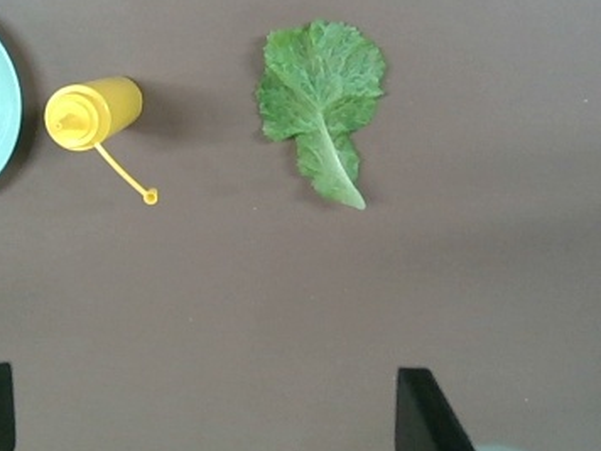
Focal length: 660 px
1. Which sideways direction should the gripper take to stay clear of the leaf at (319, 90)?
left
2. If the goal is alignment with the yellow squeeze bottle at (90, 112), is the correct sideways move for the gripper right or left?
left
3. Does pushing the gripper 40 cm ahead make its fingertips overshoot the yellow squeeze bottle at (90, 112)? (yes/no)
yes
